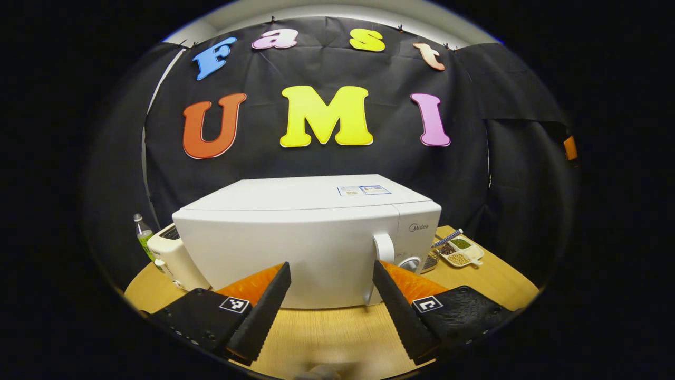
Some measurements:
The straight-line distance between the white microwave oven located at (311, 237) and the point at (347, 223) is 4.5 centimeters.
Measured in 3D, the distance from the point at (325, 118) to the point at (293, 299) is 62.4 centimeters.
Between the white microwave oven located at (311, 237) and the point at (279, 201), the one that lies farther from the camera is the point at (279, 201).
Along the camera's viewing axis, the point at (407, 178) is 64.9 centimeters out.
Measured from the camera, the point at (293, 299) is 22.3 centimeters away.
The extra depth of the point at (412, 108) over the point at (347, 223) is 40.8 centimeters.
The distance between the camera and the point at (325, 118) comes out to 57.3 centimeters.
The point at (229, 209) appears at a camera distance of 19.3 centimeters.
